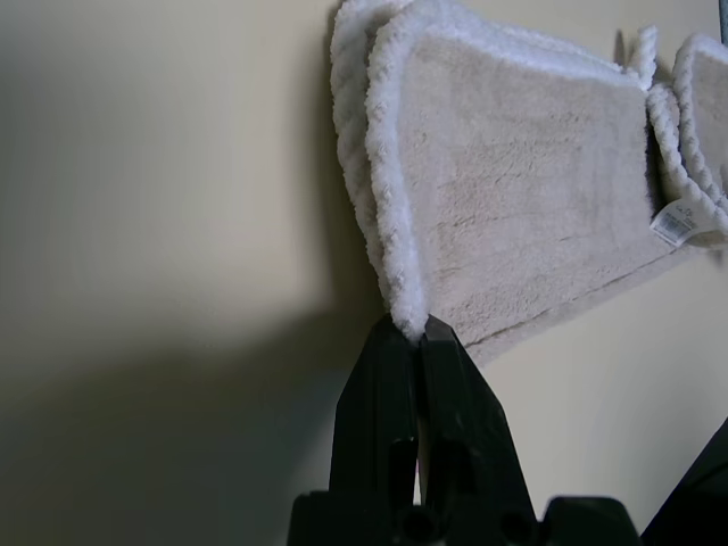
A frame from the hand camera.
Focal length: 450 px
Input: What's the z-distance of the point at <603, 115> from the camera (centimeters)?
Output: around 20.9 cm
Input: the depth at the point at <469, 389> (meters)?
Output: around 0.087 m
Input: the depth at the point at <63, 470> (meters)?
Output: around 0.093 m
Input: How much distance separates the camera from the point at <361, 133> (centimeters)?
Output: around 11.5 cm
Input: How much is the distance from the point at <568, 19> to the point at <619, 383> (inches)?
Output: around 8.3 in
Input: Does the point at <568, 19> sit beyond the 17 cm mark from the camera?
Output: yes
